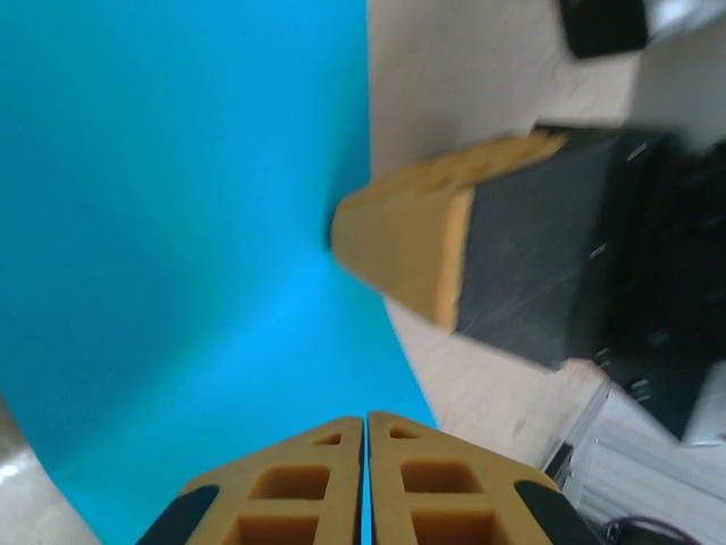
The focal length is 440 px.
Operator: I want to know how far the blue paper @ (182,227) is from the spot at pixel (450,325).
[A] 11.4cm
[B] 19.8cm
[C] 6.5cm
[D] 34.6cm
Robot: [C] 6.5cm
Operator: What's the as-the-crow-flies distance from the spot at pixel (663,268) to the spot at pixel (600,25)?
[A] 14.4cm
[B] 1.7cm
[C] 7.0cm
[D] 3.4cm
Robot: [C] 7.0cm
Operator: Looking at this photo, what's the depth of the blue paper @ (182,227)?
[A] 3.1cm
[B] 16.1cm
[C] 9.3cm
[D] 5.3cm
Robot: [C] 9.3cm
